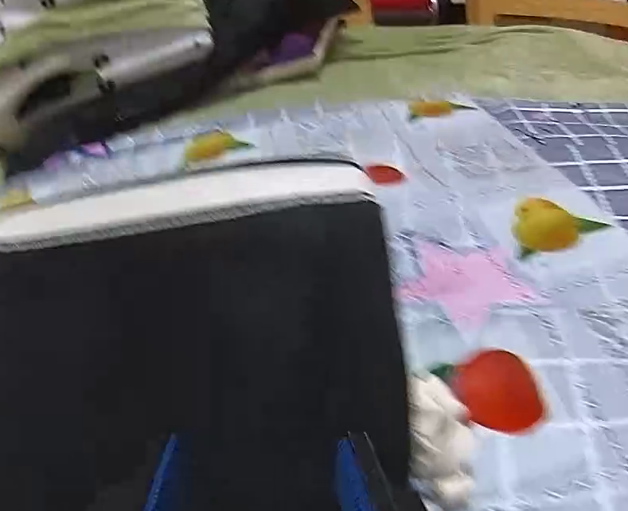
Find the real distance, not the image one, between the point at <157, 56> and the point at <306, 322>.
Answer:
60.4 centimeters.
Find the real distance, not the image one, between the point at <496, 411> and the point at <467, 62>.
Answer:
69.4 centimeters.
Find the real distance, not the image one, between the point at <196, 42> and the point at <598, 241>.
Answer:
60.7 centimeters.
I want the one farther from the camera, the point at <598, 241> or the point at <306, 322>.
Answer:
The point at <598, 241>.
